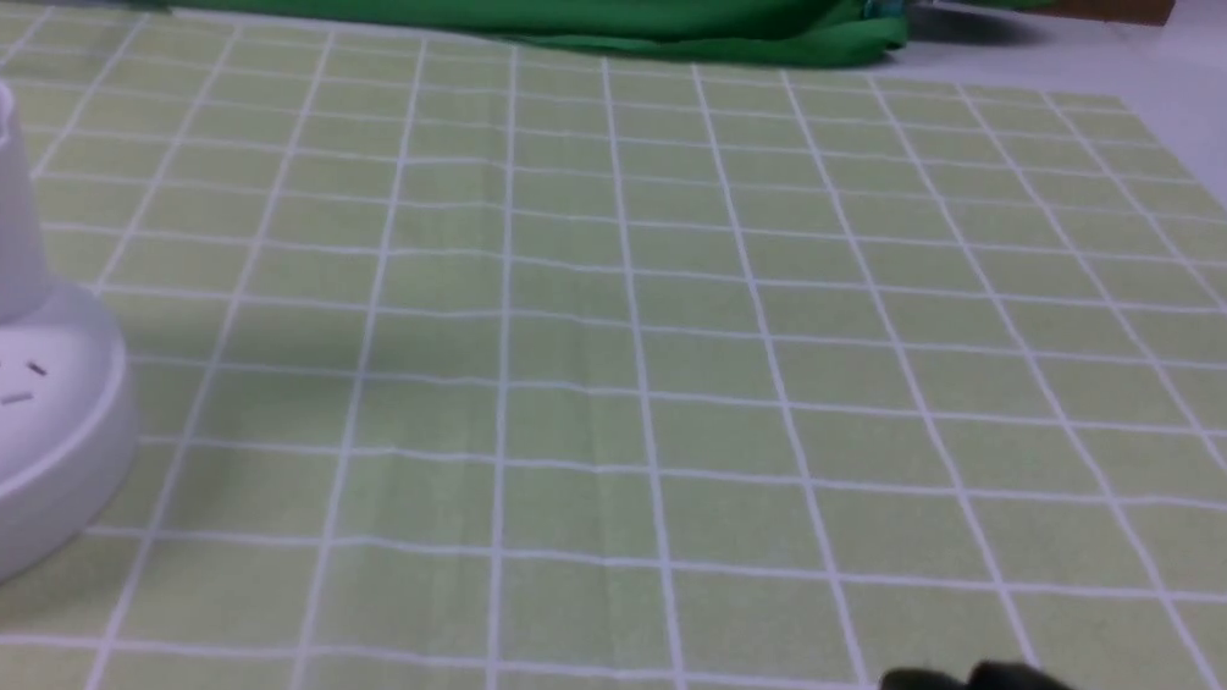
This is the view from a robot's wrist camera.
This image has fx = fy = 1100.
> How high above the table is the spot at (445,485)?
Its height is 0.0 centimeters.
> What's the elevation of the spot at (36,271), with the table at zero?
It's 4.2 centimeters up.
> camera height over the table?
The camera is at 22.9 centimeters.
